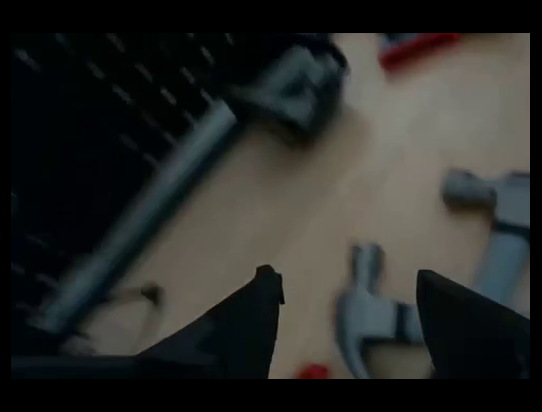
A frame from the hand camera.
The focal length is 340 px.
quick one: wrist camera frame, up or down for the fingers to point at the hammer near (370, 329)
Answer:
down
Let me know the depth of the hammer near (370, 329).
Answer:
8.5 inches
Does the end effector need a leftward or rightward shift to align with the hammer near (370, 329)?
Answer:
right
